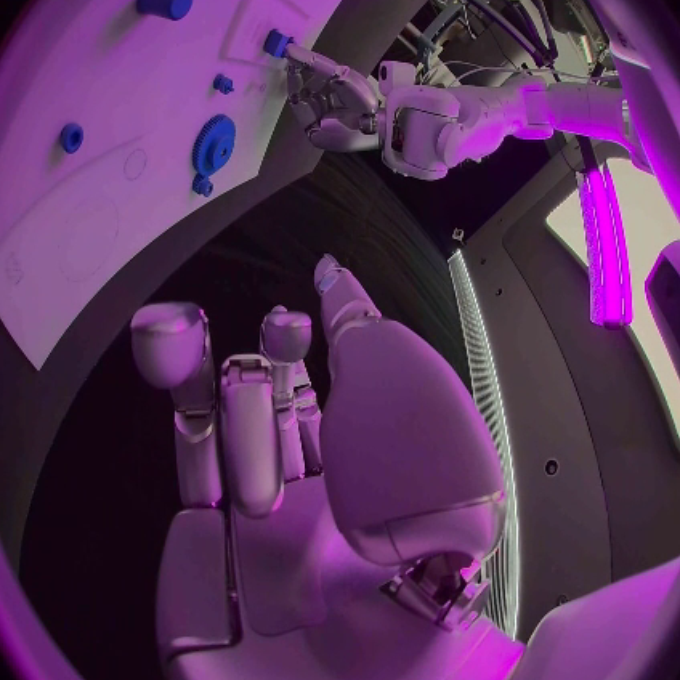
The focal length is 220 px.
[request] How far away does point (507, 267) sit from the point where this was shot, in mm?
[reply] 1977 millimeters.
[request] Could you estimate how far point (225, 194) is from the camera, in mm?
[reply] 292 millimeters.
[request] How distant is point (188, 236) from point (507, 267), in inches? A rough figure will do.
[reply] 110 inches.
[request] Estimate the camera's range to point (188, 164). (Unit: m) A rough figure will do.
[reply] 0.17 meters.
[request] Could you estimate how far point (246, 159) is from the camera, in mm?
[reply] 274 millimeters.
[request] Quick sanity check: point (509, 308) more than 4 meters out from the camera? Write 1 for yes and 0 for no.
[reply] 0
